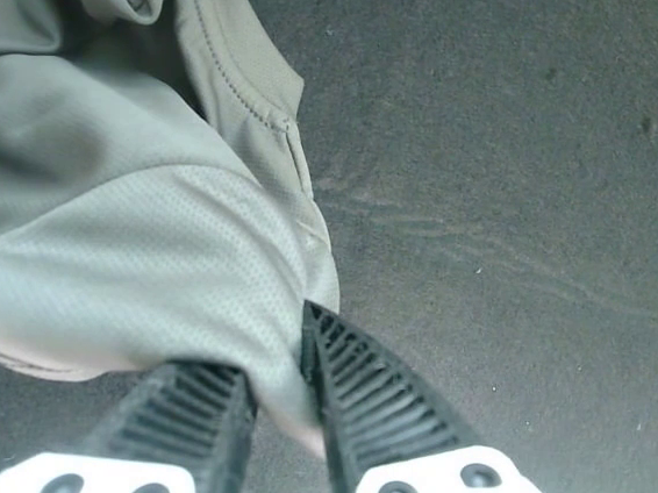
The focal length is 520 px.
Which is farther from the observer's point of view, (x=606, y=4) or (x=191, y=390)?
(x=606, y=4)

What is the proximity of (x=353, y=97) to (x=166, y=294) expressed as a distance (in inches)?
6.34

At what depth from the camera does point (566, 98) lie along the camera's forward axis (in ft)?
0.878

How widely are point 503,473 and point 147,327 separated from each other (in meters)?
0.071

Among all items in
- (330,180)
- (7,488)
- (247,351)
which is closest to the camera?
(7,488)

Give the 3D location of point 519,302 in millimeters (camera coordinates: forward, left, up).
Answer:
(278, -100, -30)

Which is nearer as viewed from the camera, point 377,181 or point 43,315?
point 43,315

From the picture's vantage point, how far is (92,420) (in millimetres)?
238

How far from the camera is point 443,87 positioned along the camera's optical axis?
25.2cm

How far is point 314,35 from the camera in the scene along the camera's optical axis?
235 millimetres

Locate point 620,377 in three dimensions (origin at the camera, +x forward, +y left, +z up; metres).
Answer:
(0.299, -0.165, -0.074)

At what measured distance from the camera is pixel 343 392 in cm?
9.8

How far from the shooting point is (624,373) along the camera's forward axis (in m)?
0.300

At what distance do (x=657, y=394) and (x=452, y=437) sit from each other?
0.283 metres

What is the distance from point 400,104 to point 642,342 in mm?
195

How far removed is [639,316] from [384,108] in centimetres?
18.8

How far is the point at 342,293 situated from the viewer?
0.255 metres

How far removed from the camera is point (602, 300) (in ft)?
0.950

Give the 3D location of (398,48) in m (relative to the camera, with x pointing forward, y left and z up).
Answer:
(0.244, -0.032, 0.093)

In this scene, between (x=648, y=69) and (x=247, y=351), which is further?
(x=648, y=69)

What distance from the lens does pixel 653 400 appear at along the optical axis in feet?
1.007

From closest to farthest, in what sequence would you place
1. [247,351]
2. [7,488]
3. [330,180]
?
[7,488] → [247,351] → [330,180]

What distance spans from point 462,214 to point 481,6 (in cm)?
10.0
